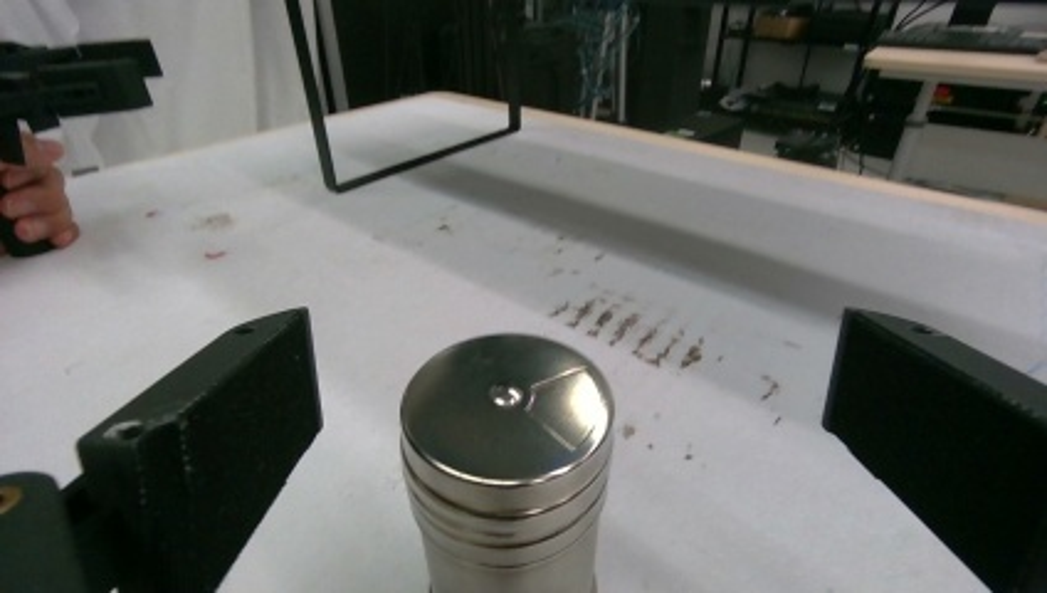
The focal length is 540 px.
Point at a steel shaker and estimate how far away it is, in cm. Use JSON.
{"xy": [509, 465], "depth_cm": 9.0}
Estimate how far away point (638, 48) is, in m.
2.345
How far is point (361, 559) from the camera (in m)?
0.157
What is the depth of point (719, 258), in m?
0.307
